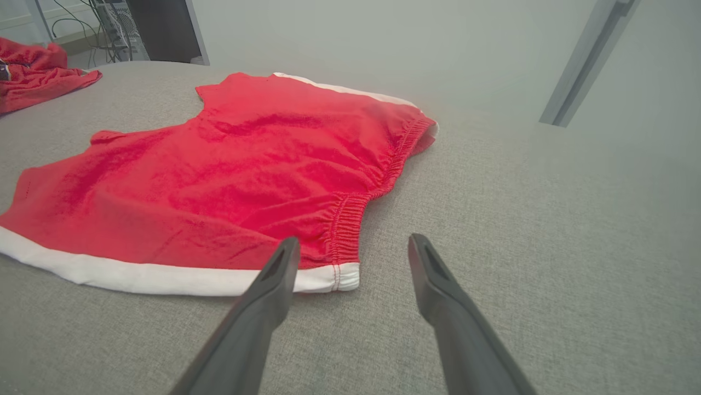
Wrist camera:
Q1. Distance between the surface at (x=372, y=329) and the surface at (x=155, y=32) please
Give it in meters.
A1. 1.855 meters

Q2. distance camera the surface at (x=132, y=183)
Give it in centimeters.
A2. 22.2 centimeters

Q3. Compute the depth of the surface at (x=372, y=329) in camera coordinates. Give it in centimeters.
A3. 16.2 centimeters

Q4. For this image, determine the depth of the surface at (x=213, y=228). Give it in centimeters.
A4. 17.0 centimeters

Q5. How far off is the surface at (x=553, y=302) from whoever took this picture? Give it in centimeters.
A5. 17.3 centimeters

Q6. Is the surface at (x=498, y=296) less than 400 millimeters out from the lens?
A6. yes

